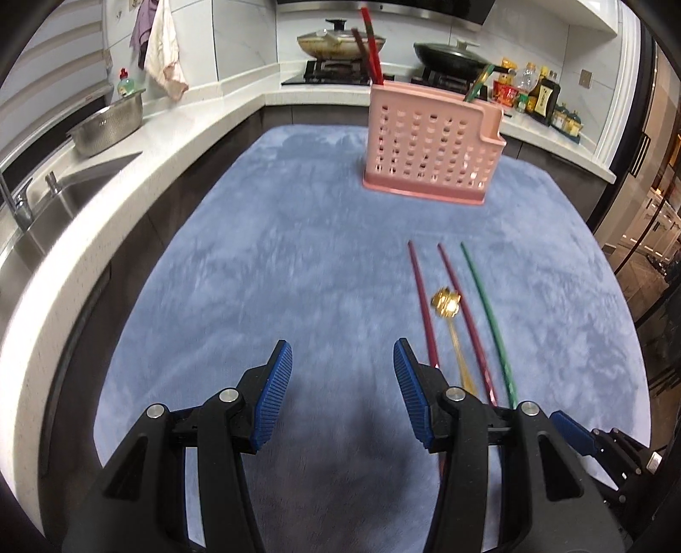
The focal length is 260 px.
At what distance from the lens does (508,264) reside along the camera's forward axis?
26.7 cm

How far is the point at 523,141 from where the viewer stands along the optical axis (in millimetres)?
581

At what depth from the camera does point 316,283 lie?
0.245 m

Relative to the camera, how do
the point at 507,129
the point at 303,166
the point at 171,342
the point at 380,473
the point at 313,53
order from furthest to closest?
the point at 313,53 → the point at 507,129 → the point at 303,166 → the point at 171,342 → the point at 380,473

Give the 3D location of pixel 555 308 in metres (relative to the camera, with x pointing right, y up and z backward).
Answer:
(0.249, -0.038, -0.228)

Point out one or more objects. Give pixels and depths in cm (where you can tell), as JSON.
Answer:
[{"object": "red chopstick", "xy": [423, 306], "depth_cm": 22.9}, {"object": "steel bowl", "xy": [106, 127]}, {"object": "holder", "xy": [430, 144], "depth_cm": 27.6}, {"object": "sink", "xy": [51, 199]}, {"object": "hob", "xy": [340, 76], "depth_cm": 69.7}]

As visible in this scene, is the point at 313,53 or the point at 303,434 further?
the point at 313,53

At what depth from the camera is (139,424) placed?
53 millimetres

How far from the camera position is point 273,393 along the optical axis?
89 millimetres

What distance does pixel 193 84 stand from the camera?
535mm

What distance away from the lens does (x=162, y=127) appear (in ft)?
1.435

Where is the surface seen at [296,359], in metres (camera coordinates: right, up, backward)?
(-0.035, -0.066, -0.198)

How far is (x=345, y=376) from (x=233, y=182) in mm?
320

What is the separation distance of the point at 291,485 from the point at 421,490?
0.092 metres

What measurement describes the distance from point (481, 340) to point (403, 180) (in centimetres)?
22.4

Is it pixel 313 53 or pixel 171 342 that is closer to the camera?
pixel 171 342

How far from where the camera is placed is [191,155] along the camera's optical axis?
0.357 meters

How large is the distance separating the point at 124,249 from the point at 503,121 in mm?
907
